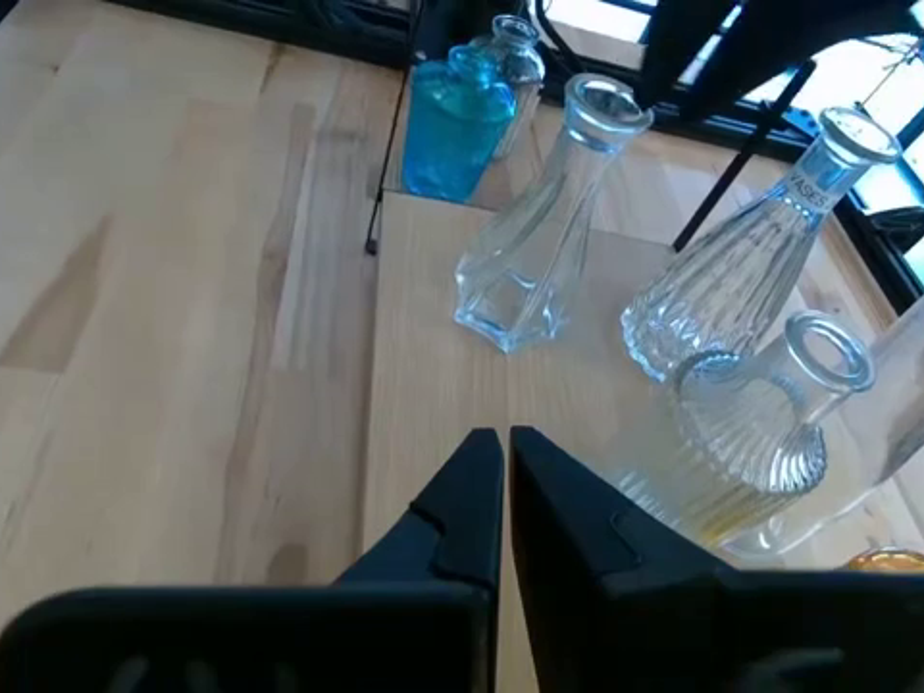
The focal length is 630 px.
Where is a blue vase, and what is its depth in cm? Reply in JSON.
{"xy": [461, 116], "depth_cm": 39.8}
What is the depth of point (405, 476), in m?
0.27
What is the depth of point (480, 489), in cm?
7.9
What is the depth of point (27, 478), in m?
0.27
